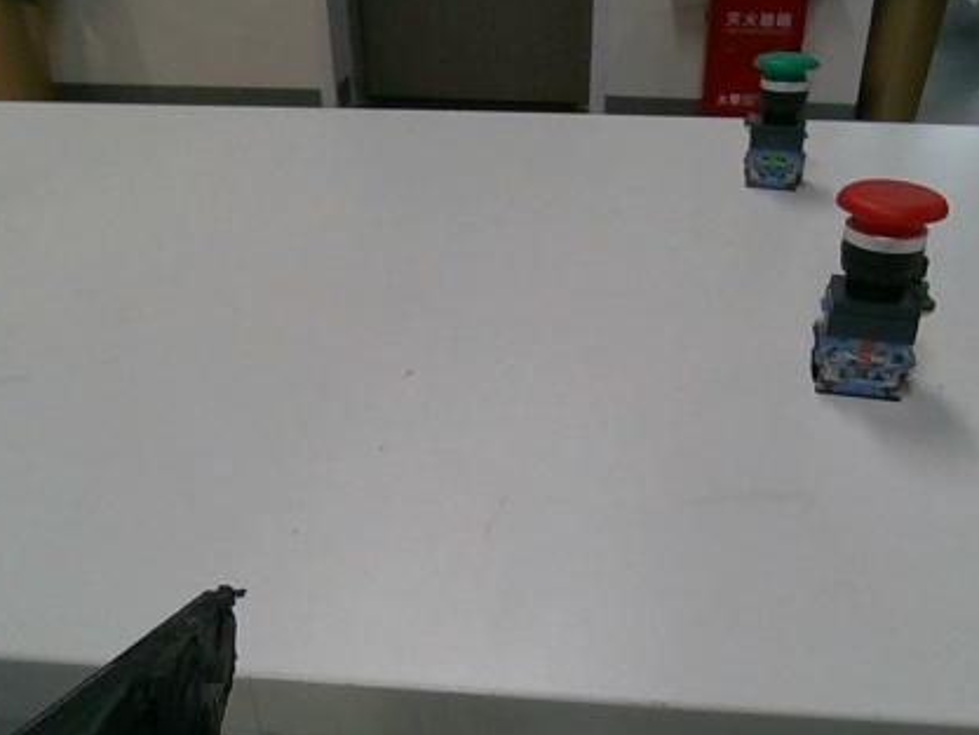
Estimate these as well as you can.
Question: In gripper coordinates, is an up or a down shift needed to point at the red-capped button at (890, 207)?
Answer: Move down.

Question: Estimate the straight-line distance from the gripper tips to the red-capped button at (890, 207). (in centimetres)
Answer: I estimate 27.8 centimetres.

